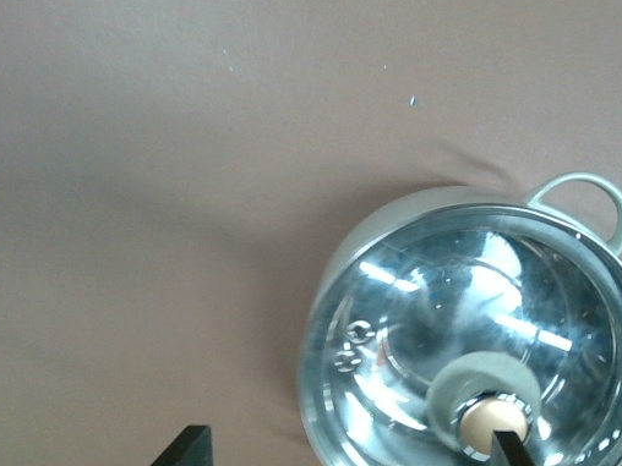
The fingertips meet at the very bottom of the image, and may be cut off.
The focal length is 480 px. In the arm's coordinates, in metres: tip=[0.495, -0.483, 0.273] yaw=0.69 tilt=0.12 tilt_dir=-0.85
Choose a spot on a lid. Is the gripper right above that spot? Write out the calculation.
Lid: pixel (483, 313)
Going straight down, the gripper lands at: (366, 316)
Error right in the picture ≈ 0.094 m
Error up in the picture ≈ -0.018 m
Picture right, in the arm's axes = (cos(yaw), sin(yaw)) = (cos(0.69), sin(0.69)) = (0.771, 0.637)
Picture up, in the arm's axes = (-sin(yaw), cos(yaw)) = (-0.637, 0.771)
Move = error right × picture right + error up × picture up = 0.094 × (0.771, 0.637) + (-0.018) × (-0.637, 0.771) = (0.084, 0.046) m
Target = tip + move = (0.495, -0.483) + (0.084, 0.046) = (0.579, -0.437) m
Length of the move = √(0.084² + 0.046²) = 0.096 m
Lined up (within 0.02 m)? 0.096 ≥ 0.02, so no
